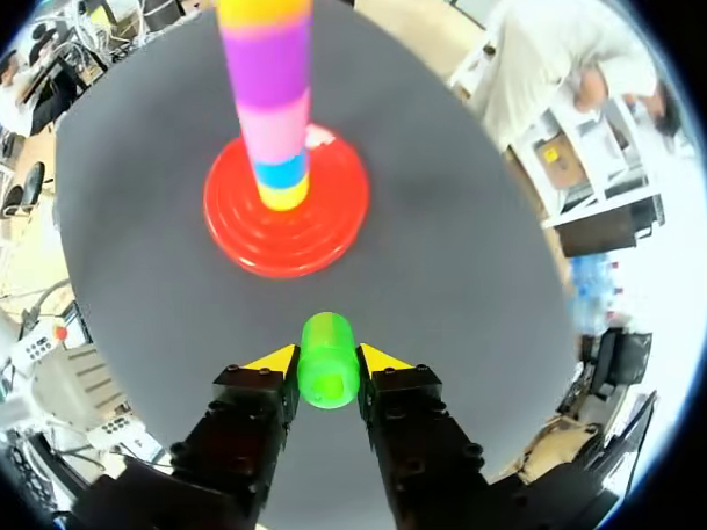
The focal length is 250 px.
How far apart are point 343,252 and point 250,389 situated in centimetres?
19.5

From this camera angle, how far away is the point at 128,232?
206mm

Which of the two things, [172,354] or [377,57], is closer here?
[172,354]

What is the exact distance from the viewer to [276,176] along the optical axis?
0.164 meters

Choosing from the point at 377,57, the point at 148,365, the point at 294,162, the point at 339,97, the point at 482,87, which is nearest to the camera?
the point at 294,162

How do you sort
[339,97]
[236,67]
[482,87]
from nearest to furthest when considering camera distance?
[236,67]
[339,97]
[482,87]

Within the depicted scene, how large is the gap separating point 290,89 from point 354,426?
32.0 centimetres

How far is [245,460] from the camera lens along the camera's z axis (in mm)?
44

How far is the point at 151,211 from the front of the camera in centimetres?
21.5

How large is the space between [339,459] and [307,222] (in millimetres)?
294

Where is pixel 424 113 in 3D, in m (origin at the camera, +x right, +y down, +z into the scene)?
(0.107, -0.220, 0.299)

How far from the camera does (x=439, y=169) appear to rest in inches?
11.60

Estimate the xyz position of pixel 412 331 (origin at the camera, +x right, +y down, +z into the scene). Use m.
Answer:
(0.069, 0.076, 0.272)

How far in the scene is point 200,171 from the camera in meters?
0.232

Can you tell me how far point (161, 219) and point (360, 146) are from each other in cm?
25.5

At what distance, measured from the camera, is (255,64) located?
6.6 centimetres

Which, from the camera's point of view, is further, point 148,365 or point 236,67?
point 148,365

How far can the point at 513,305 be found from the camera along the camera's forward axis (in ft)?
1.018

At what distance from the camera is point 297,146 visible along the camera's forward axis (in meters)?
0.142

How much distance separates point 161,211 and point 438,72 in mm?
1808

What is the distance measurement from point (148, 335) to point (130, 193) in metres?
0.185

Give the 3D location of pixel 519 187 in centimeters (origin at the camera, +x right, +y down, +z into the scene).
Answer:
(28.2, -12.7, 33.0)
